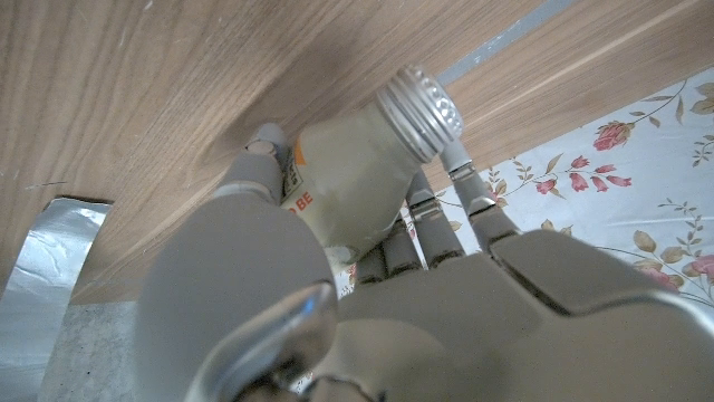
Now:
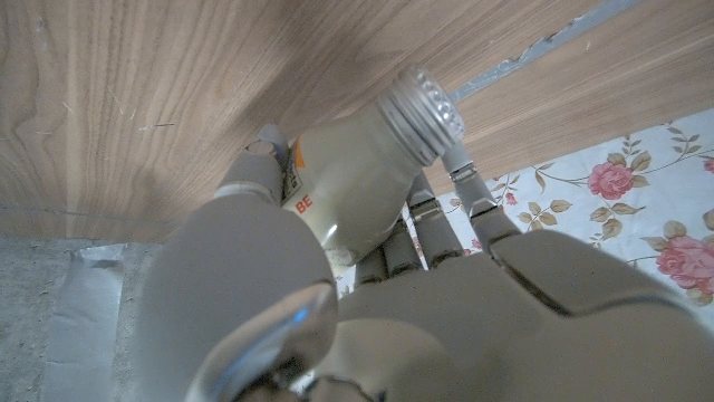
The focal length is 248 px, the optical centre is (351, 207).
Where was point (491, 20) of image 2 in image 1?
[347, 96]
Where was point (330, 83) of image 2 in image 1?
[228, 141]
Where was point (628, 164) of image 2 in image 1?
[493, 190]
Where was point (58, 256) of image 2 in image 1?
out of view
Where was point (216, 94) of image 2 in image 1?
[113, 154]
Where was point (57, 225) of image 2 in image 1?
out of view
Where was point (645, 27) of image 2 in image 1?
[459, 100]
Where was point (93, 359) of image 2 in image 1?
out of view
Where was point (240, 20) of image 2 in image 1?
[126, 97]
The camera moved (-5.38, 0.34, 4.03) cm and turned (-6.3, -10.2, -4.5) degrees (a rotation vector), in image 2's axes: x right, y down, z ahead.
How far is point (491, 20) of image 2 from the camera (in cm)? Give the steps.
In image 1: (347, 96)
Lens distortion: small, but non-square pixels can throw off triangulation
Depth ≈ 17.4 cm
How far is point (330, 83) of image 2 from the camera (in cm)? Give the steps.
In image 1: (228, 141)
Lens distortion: small, but non-square pixels can throw off triangulation
Depth ≈ 21.5 cm
